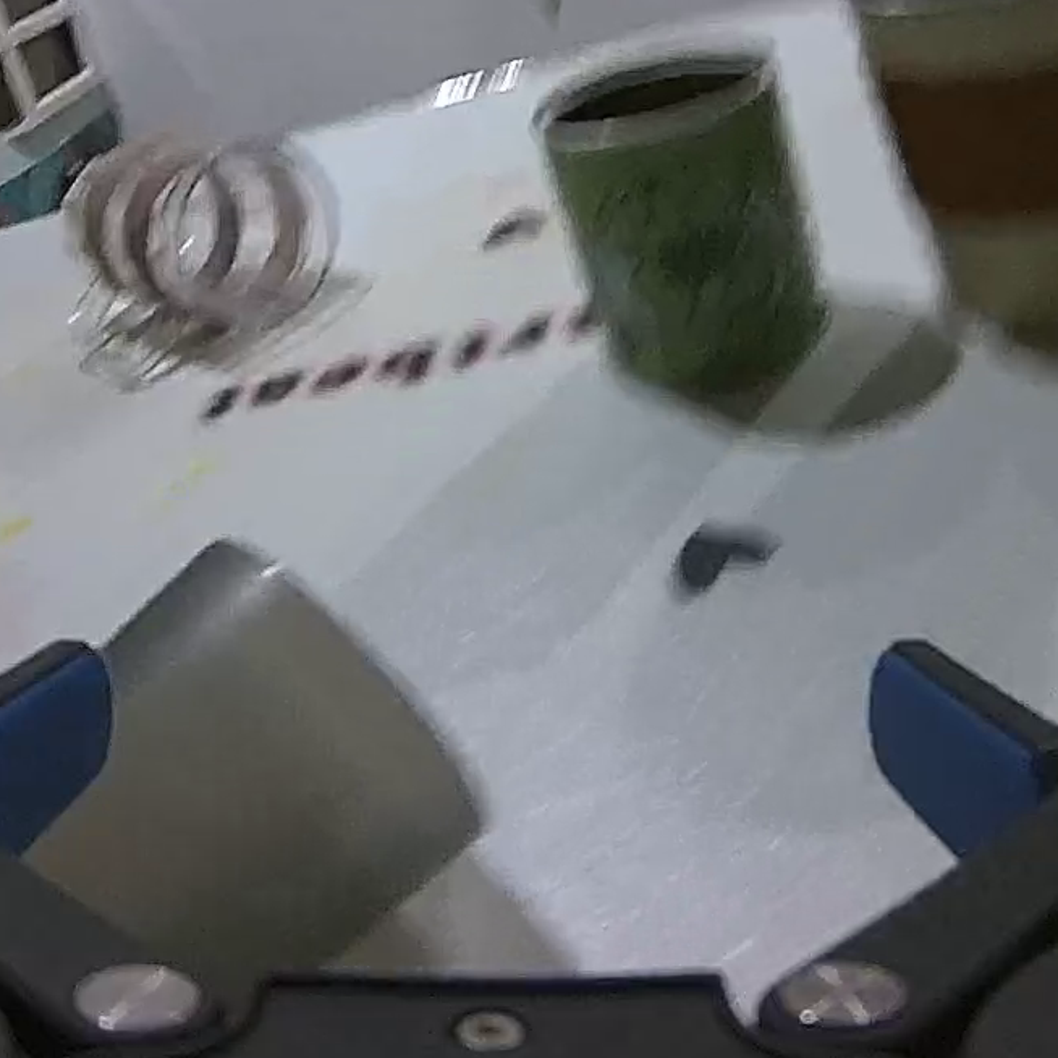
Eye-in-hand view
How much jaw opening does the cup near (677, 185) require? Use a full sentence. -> The cup near (677, 185) is roughly 65 mm across.
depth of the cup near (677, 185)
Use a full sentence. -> The estimated depth of the cup near (677, 185) from the camera is 313 mm.
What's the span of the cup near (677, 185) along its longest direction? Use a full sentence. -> The object referred to as the cup near (677, 185) is roughly 102 mm long.
